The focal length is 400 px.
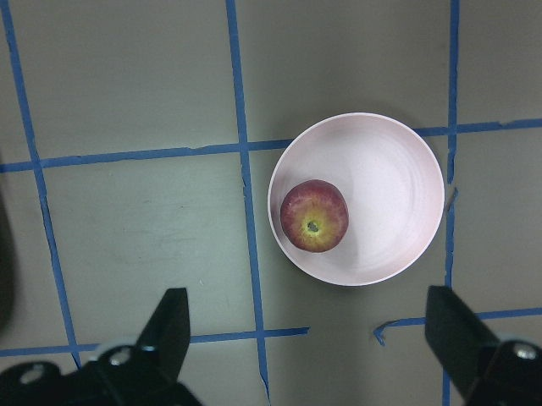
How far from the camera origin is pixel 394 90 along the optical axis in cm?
44.1

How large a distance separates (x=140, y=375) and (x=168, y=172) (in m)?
0.38

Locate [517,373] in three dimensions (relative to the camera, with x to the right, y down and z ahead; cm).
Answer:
(5.8, 4.2, 9.5)

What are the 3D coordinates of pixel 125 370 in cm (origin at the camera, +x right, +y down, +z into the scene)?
(-3.7, 4.1, 9.5)

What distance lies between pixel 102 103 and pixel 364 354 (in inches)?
17.36

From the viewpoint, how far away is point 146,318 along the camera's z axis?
0.50 metres

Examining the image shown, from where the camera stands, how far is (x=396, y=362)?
1.693 ft

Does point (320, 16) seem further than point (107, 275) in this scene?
No

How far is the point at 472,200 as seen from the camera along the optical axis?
0.47 m

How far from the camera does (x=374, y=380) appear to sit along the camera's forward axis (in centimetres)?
52.1

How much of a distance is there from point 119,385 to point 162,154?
1.265 feet

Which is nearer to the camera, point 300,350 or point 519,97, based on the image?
point 519,97

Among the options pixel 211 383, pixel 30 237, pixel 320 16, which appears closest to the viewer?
pixel 320 16

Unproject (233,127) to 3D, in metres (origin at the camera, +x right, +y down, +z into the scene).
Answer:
(-0.050, -0.084, 0.447)

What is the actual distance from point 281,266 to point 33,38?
1.228 ft

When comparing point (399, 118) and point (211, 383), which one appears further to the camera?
point (211, 383)

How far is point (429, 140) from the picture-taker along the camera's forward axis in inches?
17.88

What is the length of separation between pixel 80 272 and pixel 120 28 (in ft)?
0.94

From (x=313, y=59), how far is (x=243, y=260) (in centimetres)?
24.6

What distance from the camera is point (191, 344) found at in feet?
1.66

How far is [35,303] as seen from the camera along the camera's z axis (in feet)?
1.60

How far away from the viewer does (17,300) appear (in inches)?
19.17

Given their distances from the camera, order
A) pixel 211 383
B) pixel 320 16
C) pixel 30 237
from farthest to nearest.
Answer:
1. pixel 211 383
2. pixel 30 237
3. pixel 320 16
